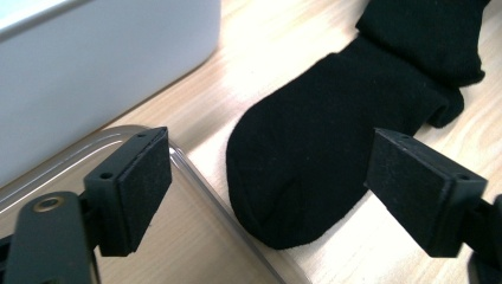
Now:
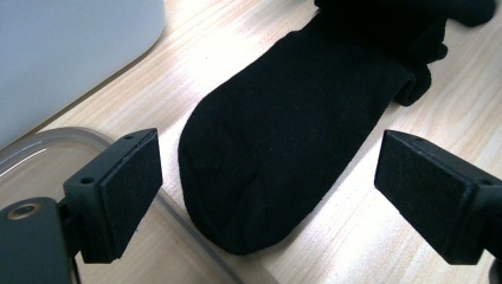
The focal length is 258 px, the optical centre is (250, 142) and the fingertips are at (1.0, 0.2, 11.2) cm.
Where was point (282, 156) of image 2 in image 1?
[318, 165]
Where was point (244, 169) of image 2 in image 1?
[284, 174]
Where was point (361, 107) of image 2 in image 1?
[394, 126]
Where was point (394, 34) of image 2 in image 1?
[430, 61]
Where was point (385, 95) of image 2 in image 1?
[418, 117]
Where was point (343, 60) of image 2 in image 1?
[379, 82]
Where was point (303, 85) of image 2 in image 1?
[341, 103]
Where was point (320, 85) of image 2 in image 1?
[356, 103]
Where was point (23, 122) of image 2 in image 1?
[90, 120]
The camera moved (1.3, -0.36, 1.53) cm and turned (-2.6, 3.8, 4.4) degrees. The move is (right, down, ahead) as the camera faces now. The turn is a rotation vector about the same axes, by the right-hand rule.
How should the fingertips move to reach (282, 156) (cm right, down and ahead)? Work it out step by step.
Match in image 1: (318, 165)
Lens distortion: small
With the camera's turn undone = (318, 165) rotated by (2.6, -3.8, -4.4) degrees = (301, 148)
Parallax in x = 301 − 282 = 19 px
Pixels from centre = 301 − 250 = 51 px
Depth = (focal length × move right − pixels from centre × move ahead) ÷ parallax = (258 × 1.3 − 51 × 1.53) ÷ 19 = (335.4 − 78.03) ÷ 19 = 257.37 ÷ 19 = 13.5 cm
Right of the camera = (x − centre x) × depth ÷ focal length = (282 − 250) × 13.5 ÷ 258 = 1.7 cm
Down from the camera = (y − centre y) × depth ÷ focal length = (156 − 142) × 13.5 ÷ 258 = 0.7 cm
From the fingertips = (right, down, depth) − fingertips = (1.7, 0.7, 13.5) − (1.0, 0.2, 11.2) = (0.7, 0.5, 2.3) cm
Between the fingers? no
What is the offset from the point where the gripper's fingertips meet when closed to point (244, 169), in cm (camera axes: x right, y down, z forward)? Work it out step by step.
Match in image 1: (284, 174)
Lens distortion: small
With the camera's turn undone = (284, 174) rotated by (2.6, -3.8, -4.4) degrees = (268, 160)
Parallax in x = 268 − 244 = 24 px
Pixels from centre = 268 − 250 = 18 px
Depth = (focal length × move right − pixels from centre × move ahead) ÷ parallax = (258 × 1.3 − 18 × 1.53) ÷ 24 = (335.4 − 27.54) ÷ 24 = 307.86 ÷ 24 = 12.8 cm
Right of the camera = (x − centre x) × depth ÷ focal length = (244 − 250) × 12.8 ÷ 258 = -0.3 cm
Down from the camera = (y − centre y) × depth ÷ focal length = (169 − 142) × 12.8 ÷ 258 = 1.3 cm
From the fingertips = (right, down, depth) − fingertips = (-0.3, 1.3, 12.8) − (1.0, 0.2, 11.2) = (-1.3, 1.1, 1.6) cm
Between the fingers? maybe
